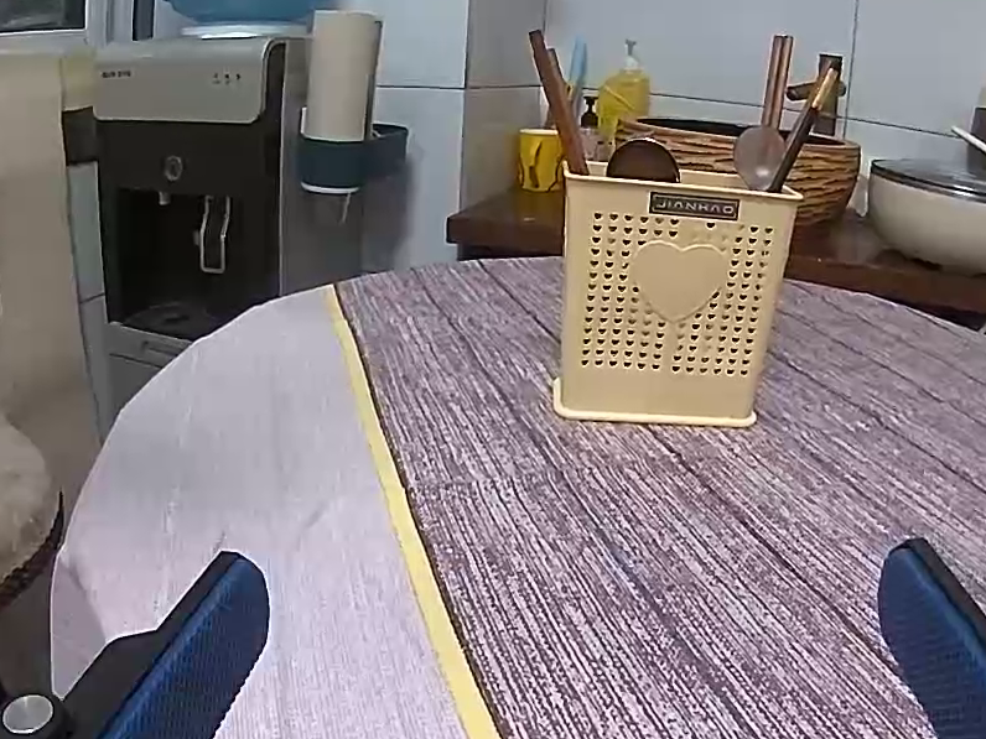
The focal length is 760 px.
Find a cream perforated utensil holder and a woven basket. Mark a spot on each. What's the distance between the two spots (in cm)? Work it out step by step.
Cream perforated utensil holder: pixel (668, 271), depth ≈ 44.6 cm
Woven basket: pixel (826, 171), depth ≈ 100.4 cm
Difference in the image plane ≈ 35.5 cm
Depth difference = 100.4 - 44.6 = 55.8 cm
Total distance = √(difference in the image plane² + depth difference²) = √(35.5² + 55.8²) = 66.1 cm
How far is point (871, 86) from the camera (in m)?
1.288
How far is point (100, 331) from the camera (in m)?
0.997
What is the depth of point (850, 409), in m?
0.520
